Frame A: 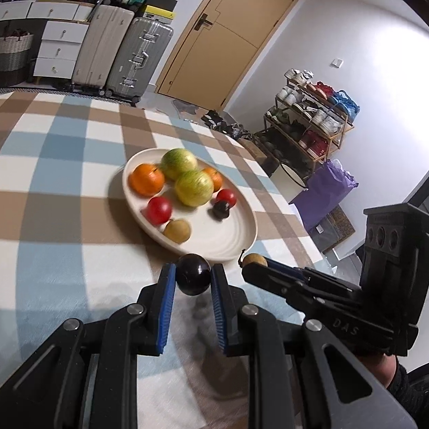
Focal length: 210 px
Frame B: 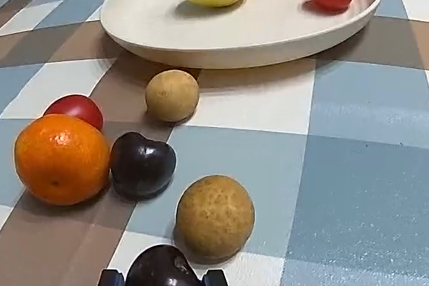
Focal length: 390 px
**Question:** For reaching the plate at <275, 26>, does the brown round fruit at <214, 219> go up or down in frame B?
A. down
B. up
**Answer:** B.

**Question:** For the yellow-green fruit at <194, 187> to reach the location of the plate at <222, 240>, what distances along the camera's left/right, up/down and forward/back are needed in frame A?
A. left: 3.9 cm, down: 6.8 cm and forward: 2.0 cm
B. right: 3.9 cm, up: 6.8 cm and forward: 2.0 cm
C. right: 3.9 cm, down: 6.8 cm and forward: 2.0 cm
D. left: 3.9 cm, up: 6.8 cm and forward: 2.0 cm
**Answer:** C.

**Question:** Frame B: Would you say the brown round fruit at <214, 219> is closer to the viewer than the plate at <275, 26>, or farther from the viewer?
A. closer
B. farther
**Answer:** A.

